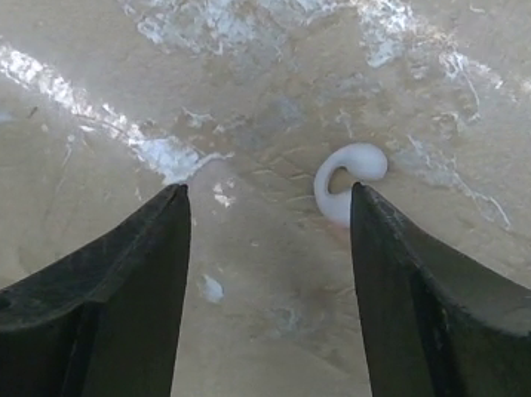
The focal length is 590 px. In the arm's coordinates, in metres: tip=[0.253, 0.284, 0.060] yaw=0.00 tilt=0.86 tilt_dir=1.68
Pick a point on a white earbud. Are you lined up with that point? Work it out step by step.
White earbud: pixel (362, 159)
Going straight down, the gripper lands at: (286, 177)
Error right in the image ~ 0.025 m
Error up in the image ~ 0.006 m
Image right, in the arm's axes = (cos(yaw), sin(yaw)) = (cos(0.00), sin(0.00)) = (1.000, 0.000)
Image up, in the arm's axes = (-sin(yaw), cos(yaw)) = (0.000, 1.000)
Move = error right * image right + error up * image up = 0.025 * (1.000, 0.000) + 0.006 * (0.000, 1.000) = (0.025, 0.006) m
New position = tip + move = (0.253, 0.284) + (0.025, 0.006) = (0.278, 0.290) m
Distance to move = sqrt(0.025**2 + 0.006**2) = 0.026 m
Lined up (within 0.02 m)? 0.026 >= 0.02, so no
